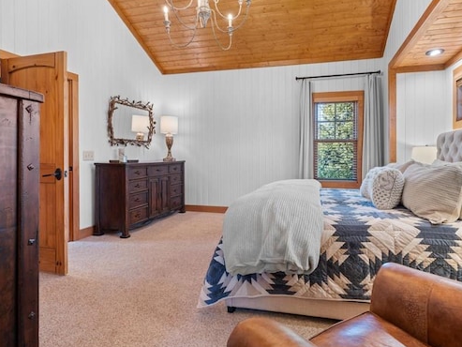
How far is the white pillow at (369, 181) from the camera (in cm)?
257.8
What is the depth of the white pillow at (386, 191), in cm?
201.2
